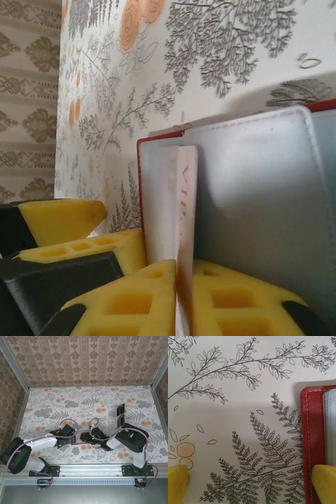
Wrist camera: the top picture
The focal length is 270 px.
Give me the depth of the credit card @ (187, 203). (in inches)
3.5 in
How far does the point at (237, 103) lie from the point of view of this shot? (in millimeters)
98 mm
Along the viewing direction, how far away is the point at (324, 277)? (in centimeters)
6.4 cm
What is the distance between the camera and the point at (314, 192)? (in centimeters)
6.5 cm
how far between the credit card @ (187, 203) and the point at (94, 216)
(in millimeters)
153 mm
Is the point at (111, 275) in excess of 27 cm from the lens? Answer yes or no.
no
